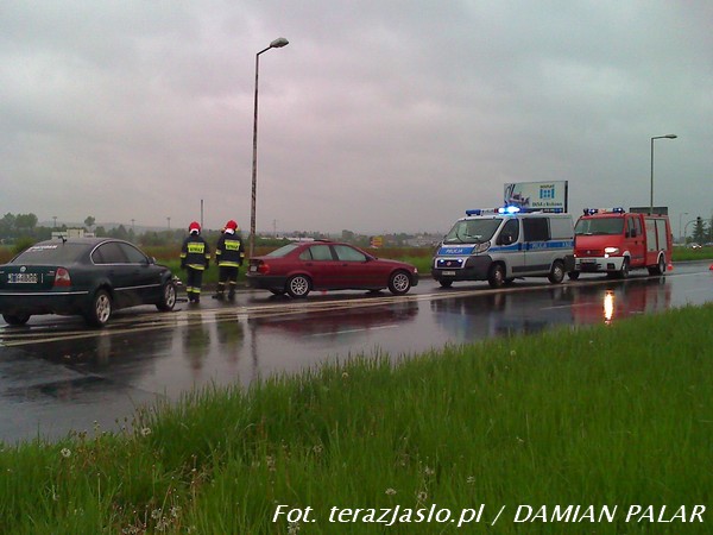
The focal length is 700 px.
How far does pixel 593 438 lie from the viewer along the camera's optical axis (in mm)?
4121

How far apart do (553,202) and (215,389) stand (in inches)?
1353

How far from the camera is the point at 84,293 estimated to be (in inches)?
453

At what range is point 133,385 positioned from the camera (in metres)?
7.58

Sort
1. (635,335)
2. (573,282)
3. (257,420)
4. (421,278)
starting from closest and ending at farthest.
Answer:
(257,420), (635,335), (573,282), (421,278)

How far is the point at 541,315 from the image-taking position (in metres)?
14.2

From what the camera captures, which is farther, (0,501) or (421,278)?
(421,278)

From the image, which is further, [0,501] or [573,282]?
[573,282]

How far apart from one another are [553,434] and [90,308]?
9213 mm

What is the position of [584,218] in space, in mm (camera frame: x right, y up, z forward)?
(8664, 1878, 26531)

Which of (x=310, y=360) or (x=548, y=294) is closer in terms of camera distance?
(x=310, y=360)

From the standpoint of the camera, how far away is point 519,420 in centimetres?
465

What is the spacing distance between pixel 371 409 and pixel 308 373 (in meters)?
1.20

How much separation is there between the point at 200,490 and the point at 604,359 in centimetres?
448

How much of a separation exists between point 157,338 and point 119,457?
6.85 m

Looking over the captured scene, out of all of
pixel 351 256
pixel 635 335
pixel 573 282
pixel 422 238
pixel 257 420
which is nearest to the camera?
pixel 257 420

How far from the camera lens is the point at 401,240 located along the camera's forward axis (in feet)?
123

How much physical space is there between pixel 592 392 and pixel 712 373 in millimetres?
1347

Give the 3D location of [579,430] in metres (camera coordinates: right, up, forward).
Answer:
(1.38, -1.01, 4.32)

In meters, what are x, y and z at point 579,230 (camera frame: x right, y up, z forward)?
(8.53, 1.43, 26.69)

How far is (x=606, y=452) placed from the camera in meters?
3.77

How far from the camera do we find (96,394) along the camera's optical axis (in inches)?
282

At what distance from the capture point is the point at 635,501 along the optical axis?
10.8 feet
